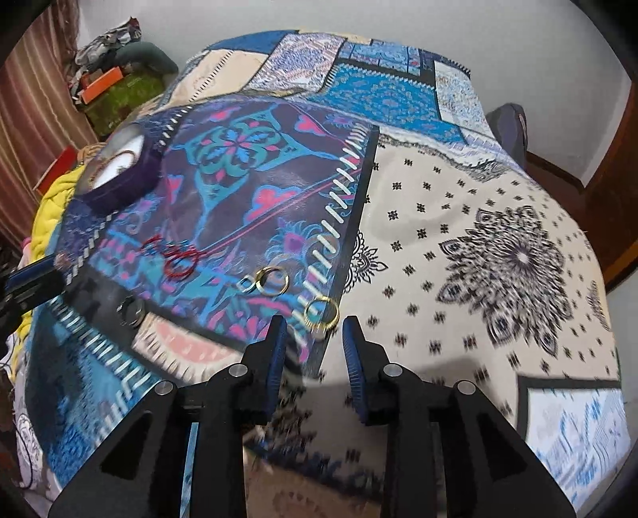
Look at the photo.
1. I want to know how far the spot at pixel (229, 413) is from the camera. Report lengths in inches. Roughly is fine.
about 2 inches
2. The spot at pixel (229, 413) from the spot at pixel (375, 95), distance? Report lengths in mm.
about 500 millimetres
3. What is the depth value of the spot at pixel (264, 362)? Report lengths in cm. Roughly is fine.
about 9 centimetres
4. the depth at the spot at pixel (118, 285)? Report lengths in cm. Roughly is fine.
about 14 centimetres
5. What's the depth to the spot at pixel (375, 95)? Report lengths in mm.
about 374 millimetres
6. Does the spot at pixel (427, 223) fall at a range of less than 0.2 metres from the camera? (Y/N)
Y
